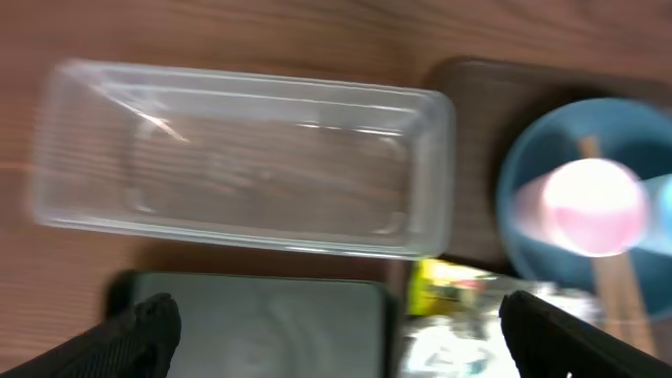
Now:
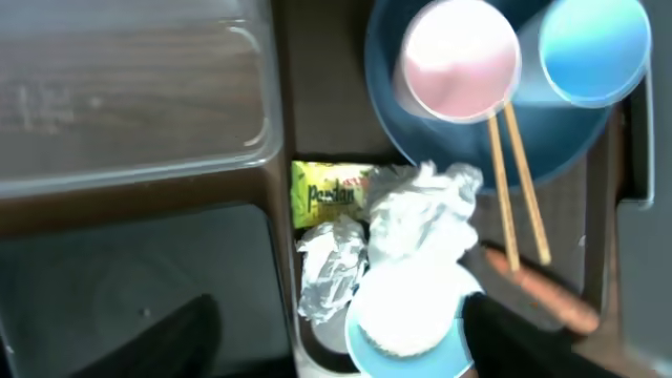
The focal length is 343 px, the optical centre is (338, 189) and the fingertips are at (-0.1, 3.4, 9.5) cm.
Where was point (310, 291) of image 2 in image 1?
[410, 376]
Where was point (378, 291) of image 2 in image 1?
out of view
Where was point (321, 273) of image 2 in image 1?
[427, 362]
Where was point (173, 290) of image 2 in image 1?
[293, 362]
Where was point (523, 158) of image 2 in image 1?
[638, 296]
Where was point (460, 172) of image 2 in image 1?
[578, 298]
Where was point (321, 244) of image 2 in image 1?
[432, 334]
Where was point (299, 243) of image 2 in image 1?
[409, 328]
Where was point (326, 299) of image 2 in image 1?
out of view
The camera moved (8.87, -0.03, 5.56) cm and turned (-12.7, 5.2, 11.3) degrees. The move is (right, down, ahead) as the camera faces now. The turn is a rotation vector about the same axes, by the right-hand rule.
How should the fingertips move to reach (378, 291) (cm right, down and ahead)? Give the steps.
Same point in image 1: out of view, so can't triangulate
Estimated depth ≈ 31.2 cm
Right of the camera = (x − centre x) × depth ÷ focal length = (378 − 338) × 31.2 ÷ 343 = 3.6 cm
Down from the camera = (y − centre y) × depth ÷ focal length = (291 − 189) × 31.2 ÷ 343 = 9.3 cm
From the fingertips = (right, down, depth) − fingertips = (3.6, 9.3, 31.2) − (-0.1, 3.4, 9.5) = (3.7, 5.9, 21.7) cm
Between the fingers? no
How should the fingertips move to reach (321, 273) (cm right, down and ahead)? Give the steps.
Same point in image 1: (427, 362)
Lens distortion: small
With the camera's turn undone = (427, 362) rotated by (12.7, -5.2, -11.3) degrees = (411, 257)
Parallax in x = 411 − 321 = 90 px
Pixels from centre = 411 − 338 = 73 px
Depth = (focal length × move right − pixels from centre × move ahead) ÷ parallax = (343 × 8.87 − 73 × 5.56) ÷ 90 = (3042.41 − 405.88) ÷ 90 = 2636.53 ÷ 90 = 29.3 cm
Right of the camera = (x − centre x) × depth ÷ focal length = (321 − 338) × 29.3 ÷ 343 = -1.5 cm
Down from the camera = (y − centre y) × depth ÷ focal length = (273 − 189) × 29.3 ÷ 343 = 7.2 cm
From the fingertips = (right, down, depth) − fingertips = (-1.5, 7.2, 29.3) − (-0.1, 3.4, 9.5) = (-1.4, 3.8, 19.8) cm
Between the fingers? no
